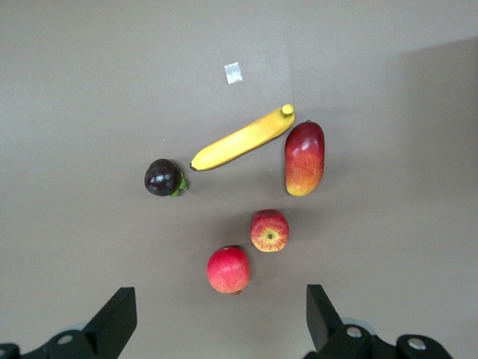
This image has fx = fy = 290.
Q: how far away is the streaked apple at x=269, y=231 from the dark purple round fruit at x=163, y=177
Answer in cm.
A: 19.1cm.
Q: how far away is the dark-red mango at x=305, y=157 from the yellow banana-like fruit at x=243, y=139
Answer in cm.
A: 10.2cm.
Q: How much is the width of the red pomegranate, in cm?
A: 7.6cm.
